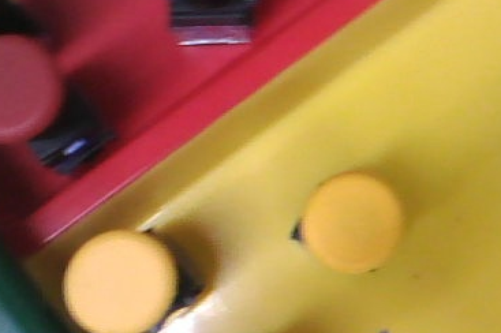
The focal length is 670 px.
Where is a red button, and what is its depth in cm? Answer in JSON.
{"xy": [8, 83], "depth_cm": 24.0}
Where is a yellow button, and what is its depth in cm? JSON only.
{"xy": [120, 277], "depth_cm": 24.1}
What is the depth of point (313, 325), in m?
0.32
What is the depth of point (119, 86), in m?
0.32
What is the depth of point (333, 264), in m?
0.25
